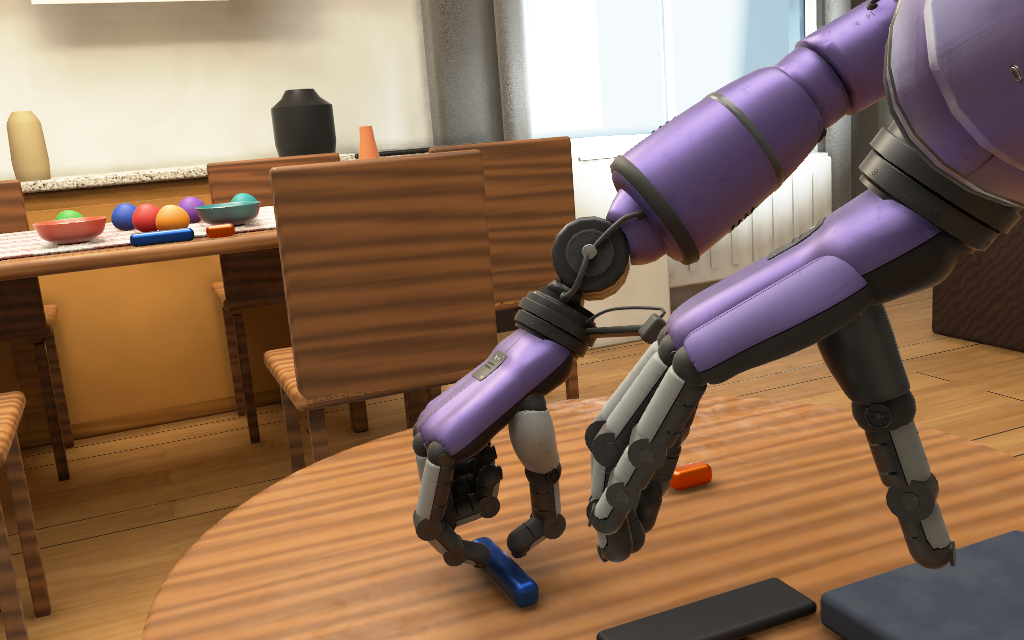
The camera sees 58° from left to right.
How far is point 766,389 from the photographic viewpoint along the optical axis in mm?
3100

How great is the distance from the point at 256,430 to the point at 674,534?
2.130 meters

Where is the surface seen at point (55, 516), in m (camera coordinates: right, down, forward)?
(-1.226, 0.528, 2.482)

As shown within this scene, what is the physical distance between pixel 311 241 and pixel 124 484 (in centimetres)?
141.5

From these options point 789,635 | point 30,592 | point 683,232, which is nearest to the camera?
point 789,635

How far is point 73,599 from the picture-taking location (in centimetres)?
200.5

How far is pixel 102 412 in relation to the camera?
314.6cm

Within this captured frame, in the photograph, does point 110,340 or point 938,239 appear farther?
point 110,340

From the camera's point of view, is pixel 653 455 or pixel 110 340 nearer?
pixel 653 455

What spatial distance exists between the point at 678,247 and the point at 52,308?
8.348ft

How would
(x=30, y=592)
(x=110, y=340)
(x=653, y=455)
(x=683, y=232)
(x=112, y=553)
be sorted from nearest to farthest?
(x=653, y=455), (x=683, y=232), (x=30, y=592), (x=112, y=553), (x=110, y=340)

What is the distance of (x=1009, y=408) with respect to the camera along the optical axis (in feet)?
8.963

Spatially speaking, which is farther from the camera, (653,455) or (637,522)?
(637,522)

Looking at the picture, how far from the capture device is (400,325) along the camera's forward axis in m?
1.757

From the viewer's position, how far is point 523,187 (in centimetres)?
248.0

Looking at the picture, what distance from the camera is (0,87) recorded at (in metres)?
3.228

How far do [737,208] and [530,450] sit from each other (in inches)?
12.87

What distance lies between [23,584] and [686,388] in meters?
2.041

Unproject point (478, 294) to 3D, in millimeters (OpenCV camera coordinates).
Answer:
(-66, -50, 1809)

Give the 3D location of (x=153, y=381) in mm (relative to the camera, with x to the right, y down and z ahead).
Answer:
(-1239, 213, 3194)

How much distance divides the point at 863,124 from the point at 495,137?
1.954 m

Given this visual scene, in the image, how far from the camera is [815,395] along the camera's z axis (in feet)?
9.829

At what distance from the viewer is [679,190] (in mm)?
930
